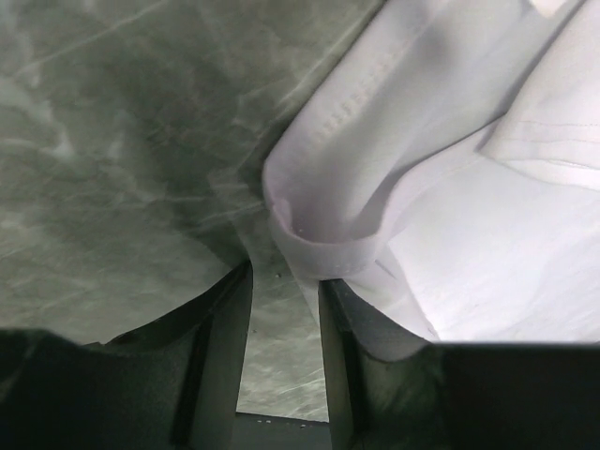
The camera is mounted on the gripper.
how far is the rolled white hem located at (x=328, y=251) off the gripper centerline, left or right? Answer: 1.7 cm to the right to line up with the rolled white hem located at (x=328, y=251).
